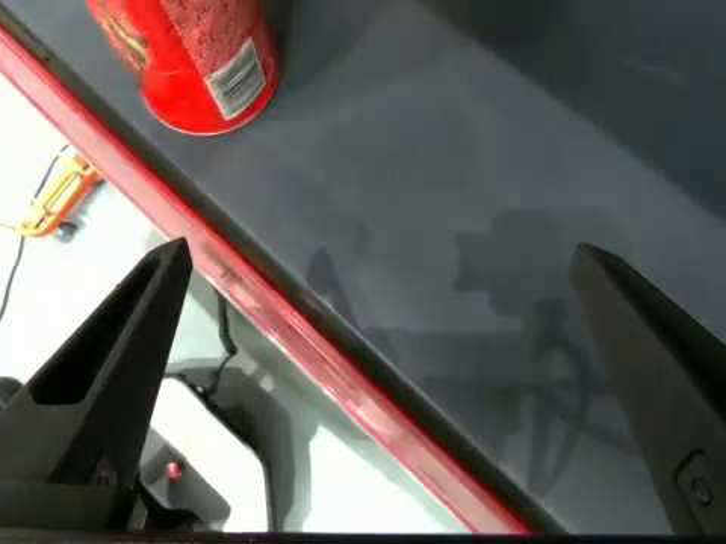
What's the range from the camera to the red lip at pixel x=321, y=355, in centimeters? around 21.5 cm
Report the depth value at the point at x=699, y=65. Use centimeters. around 24.0 cm
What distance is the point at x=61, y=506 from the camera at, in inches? around 2.3 in
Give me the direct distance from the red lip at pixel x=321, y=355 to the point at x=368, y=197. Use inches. around 3.0 in
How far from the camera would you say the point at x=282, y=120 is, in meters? around 0.239 m
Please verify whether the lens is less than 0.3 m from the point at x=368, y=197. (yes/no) yes
